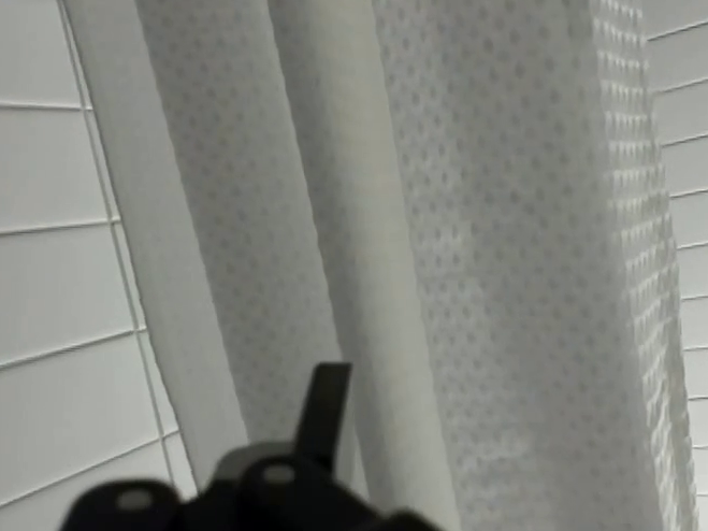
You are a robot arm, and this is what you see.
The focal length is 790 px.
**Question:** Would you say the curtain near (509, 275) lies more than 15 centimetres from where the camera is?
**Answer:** yes

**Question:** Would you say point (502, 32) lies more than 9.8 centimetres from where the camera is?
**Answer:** yes

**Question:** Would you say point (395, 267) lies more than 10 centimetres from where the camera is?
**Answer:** yes

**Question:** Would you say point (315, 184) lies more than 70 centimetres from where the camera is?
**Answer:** no

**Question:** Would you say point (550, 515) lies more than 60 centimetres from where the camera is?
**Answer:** no

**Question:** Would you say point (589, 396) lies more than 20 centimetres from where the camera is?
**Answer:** yes

